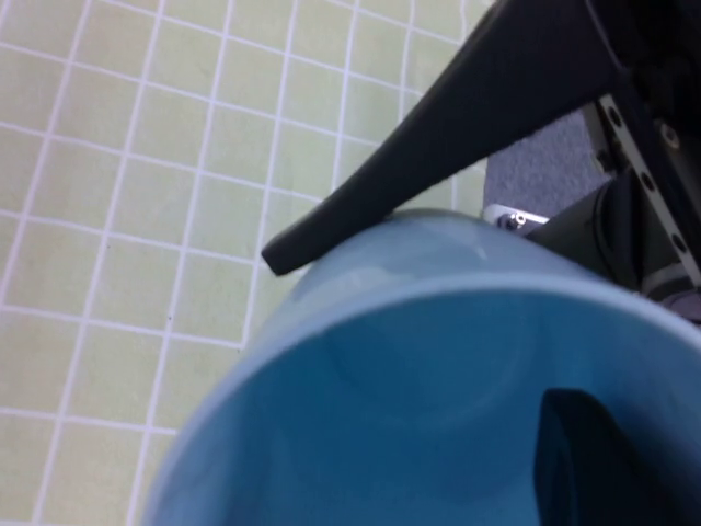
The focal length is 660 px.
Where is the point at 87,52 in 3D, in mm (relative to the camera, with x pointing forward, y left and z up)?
(344, 136, 111)

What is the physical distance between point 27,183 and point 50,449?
0.402ft

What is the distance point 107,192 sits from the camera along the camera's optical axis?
0.33 m

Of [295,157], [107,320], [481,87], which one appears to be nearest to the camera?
[481,87]

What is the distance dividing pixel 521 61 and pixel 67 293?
0.865 feet

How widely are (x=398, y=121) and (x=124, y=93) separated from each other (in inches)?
6.00

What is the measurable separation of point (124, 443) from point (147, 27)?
0.707ft

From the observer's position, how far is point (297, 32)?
390 millimetres

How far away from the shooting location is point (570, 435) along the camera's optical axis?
9.4 centimetres

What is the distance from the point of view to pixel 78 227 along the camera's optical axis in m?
0.32

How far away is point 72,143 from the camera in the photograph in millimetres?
327

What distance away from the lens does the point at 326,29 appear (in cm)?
39.7

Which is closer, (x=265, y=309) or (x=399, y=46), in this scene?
(x=265, y=309)

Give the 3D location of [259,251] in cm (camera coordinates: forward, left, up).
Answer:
(34.2, 4.8, 0.9)

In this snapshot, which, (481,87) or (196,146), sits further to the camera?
(196,146)

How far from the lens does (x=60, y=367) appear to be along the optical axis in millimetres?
296

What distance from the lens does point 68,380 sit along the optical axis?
0.971ft

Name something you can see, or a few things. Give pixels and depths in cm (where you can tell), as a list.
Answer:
- cup [438, 384]
- mat [131, 219]: 32.5 cm
